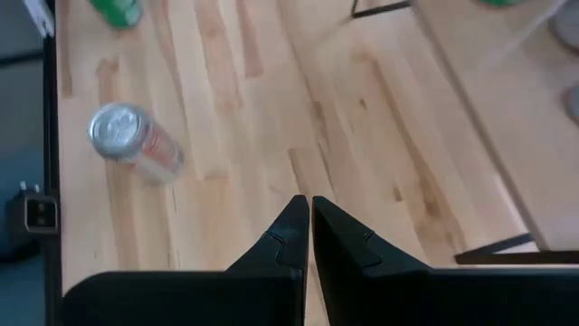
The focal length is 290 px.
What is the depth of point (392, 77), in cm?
45.0
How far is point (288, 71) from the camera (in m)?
0.455
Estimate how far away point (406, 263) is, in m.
0.061
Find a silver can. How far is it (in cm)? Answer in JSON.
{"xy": [131, 140], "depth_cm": 29.7}
